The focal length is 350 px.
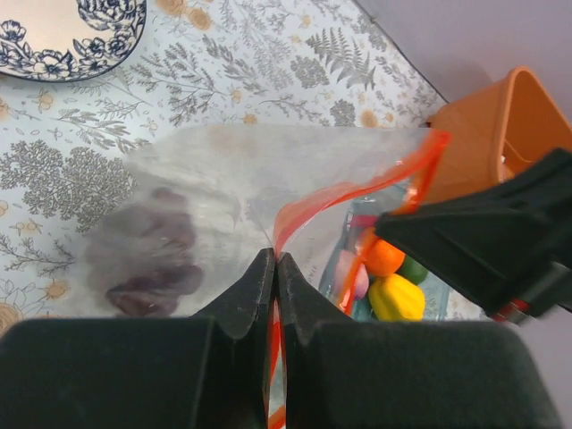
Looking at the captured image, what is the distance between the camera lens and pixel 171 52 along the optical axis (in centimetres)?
42.7

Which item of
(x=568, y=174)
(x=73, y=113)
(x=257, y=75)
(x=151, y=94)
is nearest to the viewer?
(x=568, y=174)

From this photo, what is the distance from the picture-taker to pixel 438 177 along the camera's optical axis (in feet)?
1.98

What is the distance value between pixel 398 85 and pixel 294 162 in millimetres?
315

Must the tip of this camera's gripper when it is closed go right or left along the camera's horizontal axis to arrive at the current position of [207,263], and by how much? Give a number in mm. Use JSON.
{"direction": "left", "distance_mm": 86}

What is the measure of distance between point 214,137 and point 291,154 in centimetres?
11.5

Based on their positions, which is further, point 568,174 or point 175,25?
point 175,25

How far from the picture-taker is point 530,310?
202 millimetres

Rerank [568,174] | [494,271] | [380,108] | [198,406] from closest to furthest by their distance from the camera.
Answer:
[198,406] < [568,174] < [494,271] < [380,108]

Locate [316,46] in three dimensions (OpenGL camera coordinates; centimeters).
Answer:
(6.1, 27.4, -55.7)

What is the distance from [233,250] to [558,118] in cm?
66.9

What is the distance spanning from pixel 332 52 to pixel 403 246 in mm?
451

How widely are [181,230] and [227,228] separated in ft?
0.19

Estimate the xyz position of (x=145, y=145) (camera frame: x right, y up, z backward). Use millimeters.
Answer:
(-154, 83, -402)

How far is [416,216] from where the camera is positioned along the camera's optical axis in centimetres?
22.3

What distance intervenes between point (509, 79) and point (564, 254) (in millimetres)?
485

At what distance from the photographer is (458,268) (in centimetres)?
22.3

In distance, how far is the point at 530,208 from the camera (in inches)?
7.63

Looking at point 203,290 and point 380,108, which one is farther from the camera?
point 380,108

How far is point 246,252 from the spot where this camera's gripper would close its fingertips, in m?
0.31

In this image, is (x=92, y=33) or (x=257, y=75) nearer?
(x=92, y=33)

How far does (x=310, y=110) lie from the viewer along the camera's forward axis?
1.769 feet

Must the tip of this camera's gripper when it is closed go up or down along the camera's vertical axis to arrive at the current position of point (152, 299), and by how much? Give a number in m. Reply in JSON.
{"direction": "down", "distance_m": 0.074}

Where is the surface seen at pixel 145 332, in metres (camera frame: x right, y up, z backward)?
(-0.012, -0.011, -0.032)

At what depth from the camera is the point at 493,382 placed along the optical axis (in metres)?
0.03

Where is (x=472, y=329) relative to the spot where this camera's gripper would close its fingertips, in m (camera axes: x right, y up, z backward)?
(0.019, 0.008, 0.117)

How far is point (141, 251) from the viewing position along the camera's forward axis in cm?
39.0
